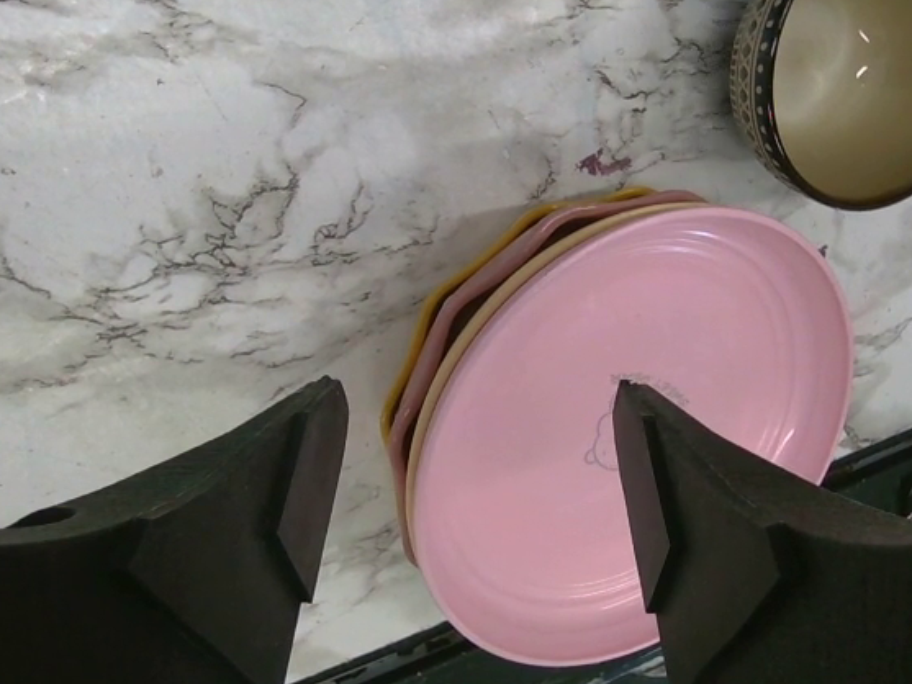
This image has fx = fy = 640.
If a pan meant to centre the brown patterned bowl at 847,112 went the right way but far too far, which edge of the view would the brown patterned bowl at 847,112 drift toward, right or left? Return JSON.
Answer:
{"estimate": "left"}
Which border of the image, left or right, is farther from the brown patterned bowl at 847,112? Return JSON.
Answer:
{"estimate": "left"}
